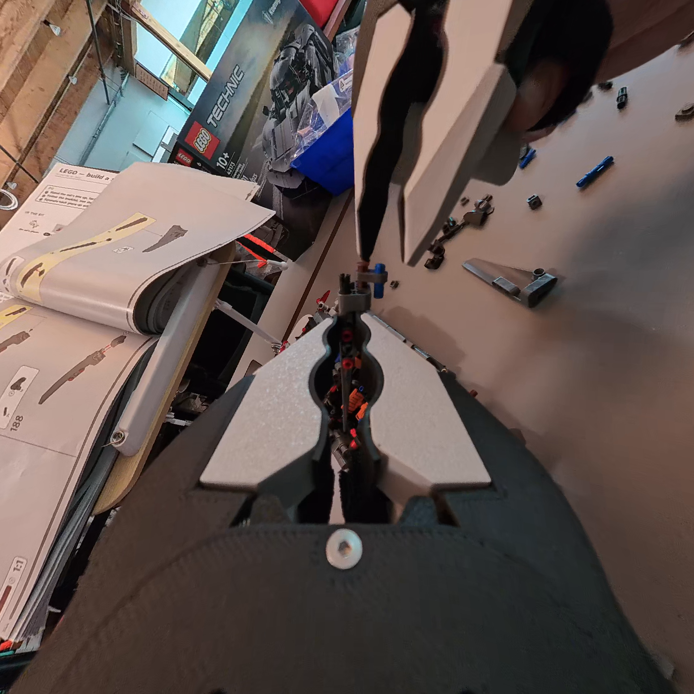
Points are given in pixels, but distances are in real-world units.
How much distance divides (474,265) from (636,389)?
0.15 metres

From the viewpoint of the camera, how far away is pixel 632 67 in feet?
0.46

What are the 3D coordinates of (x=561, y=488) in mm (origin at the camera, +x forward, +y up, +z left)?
(164, -80, -121)

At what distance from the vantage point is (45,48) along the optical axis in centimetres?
398.9

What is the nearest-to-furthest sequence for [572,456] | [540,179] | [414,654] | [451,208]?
1. [414,654]
2. [451,208]
3. [572,456]
4. [540,179]

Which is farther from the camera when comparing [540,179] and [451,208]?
[540,179]

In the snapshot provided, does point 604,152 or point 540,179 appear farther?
point 540,179

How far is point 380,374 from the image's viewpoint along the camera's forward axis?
94mm

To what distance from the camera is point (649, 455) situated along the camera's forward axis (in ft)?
0.47

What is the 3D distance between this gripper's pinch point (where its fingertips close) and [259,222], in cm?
25.9

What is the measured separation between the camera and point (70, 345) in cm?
28.0

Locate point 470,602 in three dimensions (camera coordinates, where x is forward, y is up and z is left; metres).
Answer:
(0.043, -0.038, -0.018)

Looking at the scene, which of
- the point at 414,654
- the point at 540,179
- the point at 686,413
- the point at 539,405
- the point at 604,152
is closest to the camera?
the point at 414,654

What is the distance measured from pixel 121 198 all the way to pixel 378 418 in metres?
0.48

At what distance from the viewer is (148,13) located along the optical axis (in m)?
4.48

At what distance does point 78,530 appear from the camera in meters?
0.25

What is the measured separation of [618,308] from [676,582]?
0.14 m

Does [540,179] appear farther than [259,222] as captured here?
No

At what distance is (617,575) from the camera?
13.7 cm

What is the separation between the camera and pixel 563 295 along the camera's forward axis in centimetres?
20.2

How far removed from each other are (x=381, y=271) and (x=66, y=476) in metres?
0.31

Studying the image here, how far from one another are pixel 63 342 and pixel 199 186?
0.25 m

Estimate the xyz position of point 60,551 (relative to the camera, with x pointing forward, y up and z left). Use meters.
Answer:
(0.238, -0.167, 0.234)

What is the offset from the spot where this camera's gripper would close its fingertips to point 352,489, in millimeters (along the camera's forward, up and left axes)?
(51, -115, -4)

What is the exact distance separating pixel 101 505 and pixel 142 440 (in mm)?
61

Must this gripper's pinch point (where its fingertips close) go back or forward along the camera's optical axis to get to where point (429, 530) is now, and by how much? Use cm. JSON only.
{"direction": "back", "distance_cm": 10.0}

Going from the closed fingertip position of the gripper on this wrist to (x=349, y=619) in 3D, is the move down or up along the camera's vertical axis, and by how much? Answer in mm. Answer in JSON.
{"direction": "down", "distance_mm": 55}
